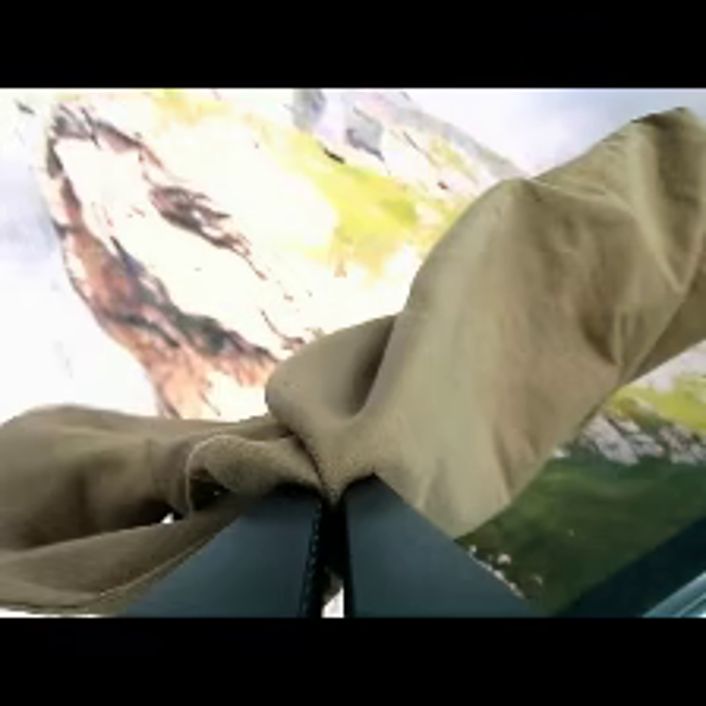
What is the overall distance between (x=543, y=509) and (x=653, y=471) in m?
0.144

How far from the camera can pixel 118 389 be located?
2.079 feet

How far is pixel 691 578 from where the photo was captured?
0.735 m

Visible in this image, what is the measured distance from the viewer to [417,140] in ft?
2.808

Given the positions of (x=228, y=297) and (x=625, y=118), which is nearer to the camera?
(x=228, y=297)

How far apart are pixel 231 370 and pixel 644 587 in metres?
0.438

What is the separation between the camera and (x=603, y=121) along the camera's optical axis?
97.2 cm

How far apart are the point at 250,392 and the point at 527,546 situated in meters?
0.291

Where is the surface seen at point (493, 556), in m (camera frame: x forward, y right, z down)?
(0.680, 0.148, 0.172)

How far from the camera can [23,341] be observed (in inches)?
24.61

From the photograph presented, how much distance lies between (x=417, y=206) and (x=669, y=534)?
42.2 cm

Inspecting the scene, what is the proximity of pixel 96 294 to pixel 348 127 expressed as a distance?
0.348m

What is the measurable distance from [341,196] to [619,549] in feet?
1.466

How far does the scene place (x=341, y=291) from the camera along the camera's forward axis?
0.745m

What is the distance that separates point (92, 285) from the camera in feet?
2.197

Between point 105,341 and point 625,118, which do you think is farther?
point 625,118

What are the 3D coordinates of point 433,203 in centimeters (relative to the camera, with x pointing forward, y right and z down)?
(82.8, 11.4, -17.7)

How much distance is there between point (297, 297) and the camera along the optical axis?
727 millimetres

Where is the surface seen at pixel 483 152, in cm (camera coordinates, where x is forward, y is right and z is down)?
(88.3, 18.1, -24.8)

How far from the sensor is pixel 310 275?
2.435ft
